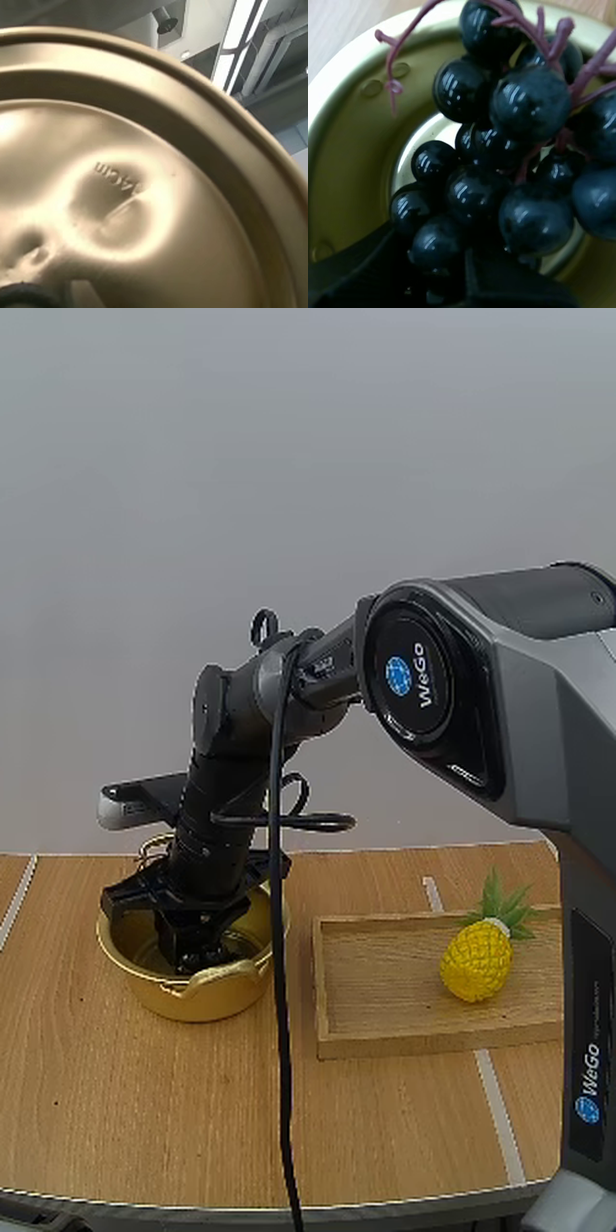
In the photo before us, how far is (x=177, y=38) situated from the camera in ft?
11.389

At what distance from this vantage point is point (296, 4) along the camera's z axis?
374.4cm

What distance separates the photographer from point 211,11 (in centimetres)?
333.1

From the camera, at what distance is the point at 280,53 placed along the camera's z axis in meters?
4.297
